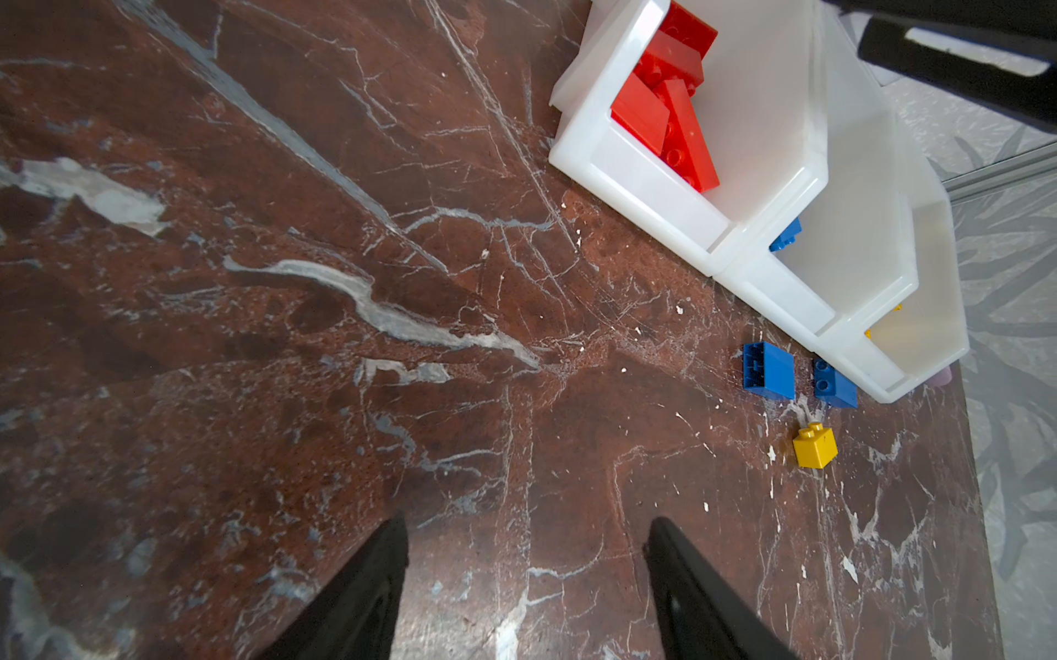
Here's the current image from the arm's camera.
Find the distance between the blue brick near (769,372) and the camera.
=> Somewhere near 0.256 m.
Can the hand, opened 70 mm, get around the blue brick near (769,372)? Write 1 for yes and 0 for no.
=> 1
